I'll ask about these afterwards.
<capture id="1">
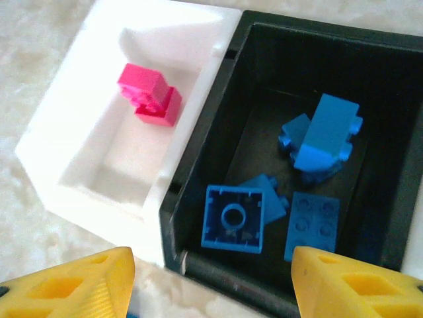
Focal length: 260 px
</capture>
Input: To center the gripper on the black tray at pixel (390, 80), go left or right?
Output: Confirmed: right.
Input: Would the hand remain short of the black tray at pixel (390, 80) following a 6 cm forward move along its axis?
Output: yep
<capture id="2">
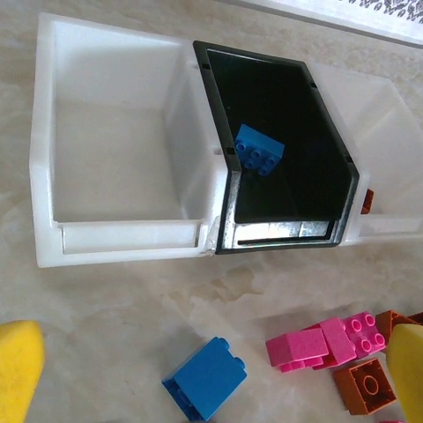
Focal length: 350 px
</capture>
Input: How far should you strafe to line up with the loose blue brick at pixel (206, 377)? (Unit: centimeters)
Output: Roughly 0.5 cm left for the loose blue brick at pixel (206, 377).
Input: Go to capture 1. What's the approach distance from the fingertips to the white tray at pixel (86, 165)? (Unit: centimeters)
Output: I'd say 14.4 cm.
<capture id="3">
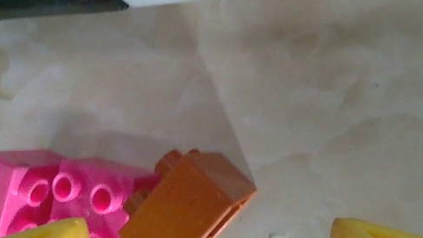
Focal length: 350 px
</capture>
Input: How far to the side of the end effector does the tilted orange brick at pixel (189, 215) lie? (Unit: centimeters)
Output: For the tilted orange brick at pixel (189, 215): 0.6 cm left.
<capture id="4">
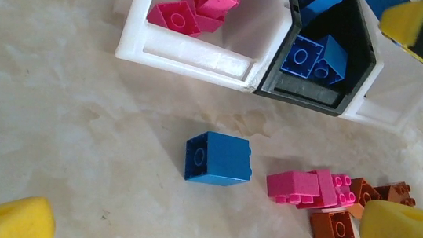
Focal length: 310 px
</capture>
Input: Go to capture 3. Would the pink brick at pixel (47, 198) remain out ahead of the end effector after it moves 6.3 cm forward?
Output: nope
